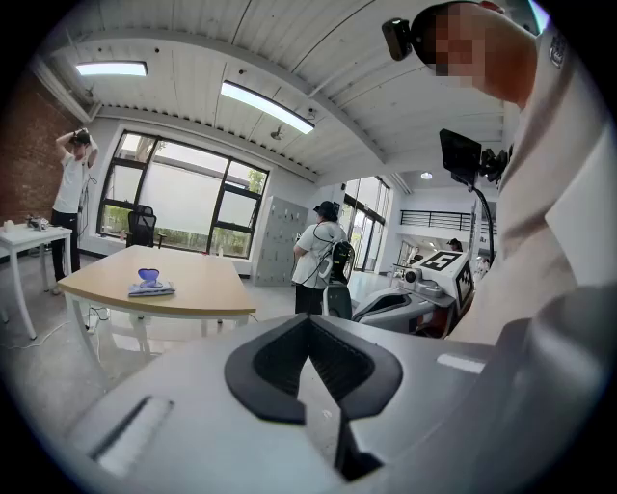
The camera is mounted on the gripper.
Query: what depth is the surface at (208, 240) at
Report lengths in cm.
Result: 306 centimetres
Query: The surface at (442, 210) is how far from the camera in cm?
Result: 411 centimetres
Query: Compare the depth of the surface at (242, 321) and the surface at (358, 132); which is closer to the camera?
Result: the surface at (242, 321)
